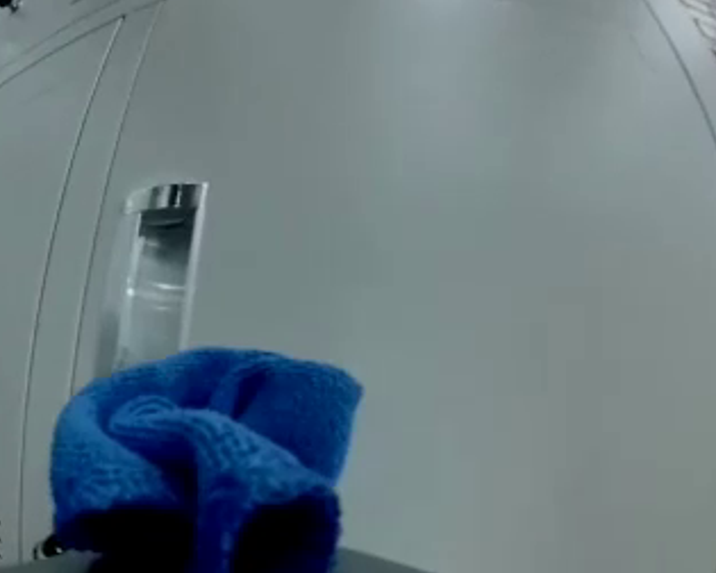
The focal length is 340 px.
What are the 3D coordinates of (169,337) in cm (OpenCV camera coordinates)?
(-6.5, 1.7, 10.7)

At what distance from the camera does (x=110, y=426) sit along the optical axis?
0.06m

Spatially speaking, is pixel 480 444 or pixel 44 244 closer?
pixel 480 444

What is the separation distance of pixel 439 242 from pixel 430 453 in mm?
62

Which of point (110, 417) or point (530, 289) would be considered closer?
point (110, 417)

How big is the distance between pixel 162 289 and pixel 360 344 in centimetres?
7.4

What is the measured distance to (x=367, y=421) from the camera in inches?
3.85

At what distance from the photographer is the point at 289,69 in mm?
137

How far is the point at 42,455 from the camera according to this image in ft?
0.31

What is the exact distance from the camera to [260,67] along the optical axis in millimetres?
139

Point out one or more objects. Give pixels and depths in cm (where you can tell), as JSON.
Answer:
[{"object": "cloth", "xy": [203, 458]}, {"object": "handle", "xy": [160, 273], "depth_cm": 11.4}]

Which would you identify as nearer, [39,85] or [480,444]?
[480,444]

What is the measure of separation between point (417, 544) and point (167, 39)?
0.25 metres

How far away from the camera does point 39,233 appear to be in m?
0.13

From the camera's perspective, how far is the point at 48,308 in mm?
114

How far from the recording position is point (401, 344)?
0.10m

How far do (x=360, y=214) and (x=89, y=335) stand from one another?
0.12 metres

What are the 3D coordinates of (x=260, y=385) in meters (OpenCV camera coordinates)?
(-0.027, 0.028, 0.093)
